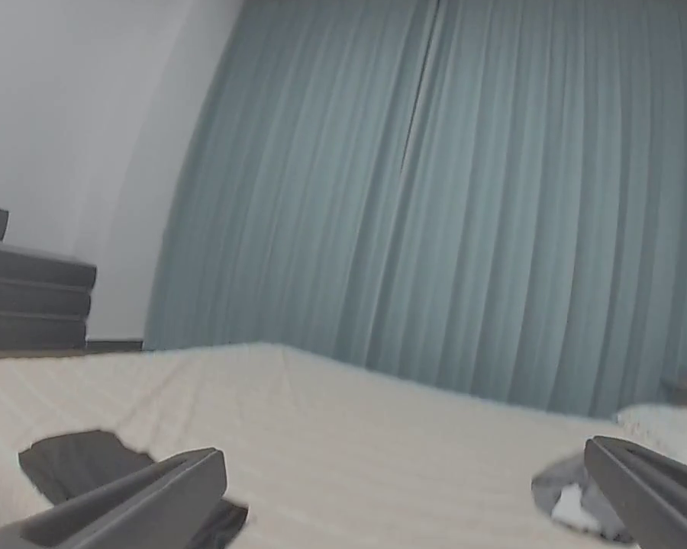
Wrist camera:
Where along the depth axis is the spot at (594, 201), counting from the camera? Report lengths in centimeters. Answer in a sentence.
From where the picture was taken, the spot at (594, 201) is about 170.9 centimeters away.
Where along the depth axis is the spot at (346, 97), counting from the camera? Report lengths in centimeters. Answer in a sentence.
From where the picture was taken, the spot at (346, 97) is about 233.1 centimeters away.
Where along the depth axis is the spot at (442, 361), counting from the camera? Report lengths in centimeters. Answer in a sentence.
From where the picture was taken, the spot at (442, 361) is about 193.6 centimeters away.
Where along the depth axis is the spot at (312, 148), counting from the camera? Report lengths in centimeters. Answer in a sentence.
From where the picture was taken, the spot at (312, 148) is about 237.9 centimeters away.
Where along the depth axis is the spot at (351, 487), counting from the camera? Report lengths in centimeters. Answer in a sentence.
From where the picture was taken, the spot at (351, 487) is about 66.9 centimeters away.
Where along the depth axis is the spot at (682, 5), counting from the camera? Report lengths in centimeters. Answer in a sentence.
From where the picture was taken, the spot at (682, 5) is about 153.2 centimeters away.
